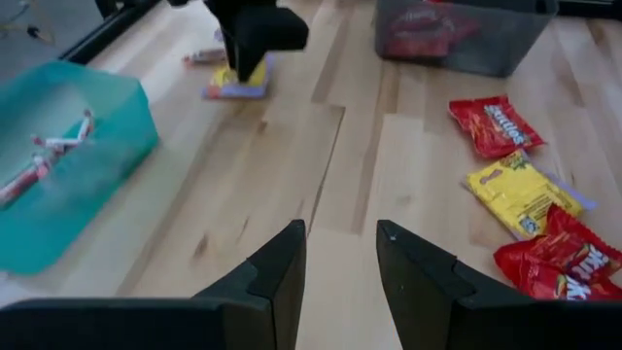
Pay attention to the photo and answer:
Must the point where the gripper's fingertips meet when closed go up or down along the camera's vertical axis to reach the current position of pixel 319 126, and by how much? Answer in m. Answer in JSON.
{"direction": "up", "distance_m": 0.075}

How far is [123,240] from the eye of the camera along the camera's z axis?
0.267 meters

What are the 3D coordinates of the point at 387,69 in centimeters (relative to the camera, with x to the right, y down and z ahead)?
(9.4, -13.9, 40.3)

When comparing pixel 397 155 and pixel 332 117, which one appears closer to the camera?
pixel 397 155

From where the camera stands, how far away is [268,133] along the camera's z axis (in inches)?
13.36

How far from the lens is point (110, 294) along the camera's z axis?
24.0 centimetres

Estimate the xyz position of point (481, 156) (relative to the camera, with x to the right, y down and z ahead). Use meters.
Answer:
(0.168, -0.022, 0.313)

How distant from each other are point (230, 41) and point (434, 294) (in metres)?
0.372

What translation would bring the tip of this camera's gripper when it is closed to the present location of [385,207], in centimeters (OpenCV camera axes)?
(5.4, 0.7, 17.1)

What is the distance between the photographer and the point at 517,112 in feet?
1.152

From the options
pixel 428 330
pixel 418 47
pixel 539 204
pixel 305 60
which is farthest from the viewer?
pixel 305 60

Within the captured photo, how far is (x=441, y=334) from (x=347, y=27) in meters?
0.477

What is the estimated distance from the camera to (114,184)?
292 millimetres

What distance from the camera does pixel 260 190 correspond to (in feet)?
0.969

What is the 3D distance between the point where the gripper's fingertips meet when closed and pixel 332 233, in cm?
16.0

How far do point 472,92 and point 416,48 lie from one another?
8.8 centimetres

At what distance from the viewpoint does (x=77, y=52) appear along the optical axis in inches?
16.26

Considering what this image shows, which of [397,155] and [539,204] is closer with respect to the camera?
[539,204]

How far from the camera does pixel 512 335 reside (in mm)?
44

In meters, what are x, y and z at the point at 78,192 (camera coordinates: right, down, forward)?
(-0.195, 0.012, 0.258)

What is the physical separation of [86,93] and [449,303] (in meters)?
0.397

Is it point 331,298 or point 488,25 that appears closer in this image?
point 331,298

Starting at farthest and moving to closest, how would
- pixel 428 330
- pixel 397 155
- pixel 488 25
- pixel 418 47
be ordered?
pixel 418 47, pixel 488 25, pixel 397 155, pixel 428 330

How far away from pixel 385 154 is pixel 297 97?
5.02 inches

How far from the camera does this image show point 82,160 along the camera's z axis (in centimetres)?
25.1

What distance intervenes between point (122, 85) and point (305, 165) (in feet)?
0.627

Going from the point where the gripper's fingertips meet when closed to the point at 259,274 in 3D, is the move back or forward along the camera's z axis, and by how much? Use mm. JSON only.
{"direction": "back", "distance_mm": 43}
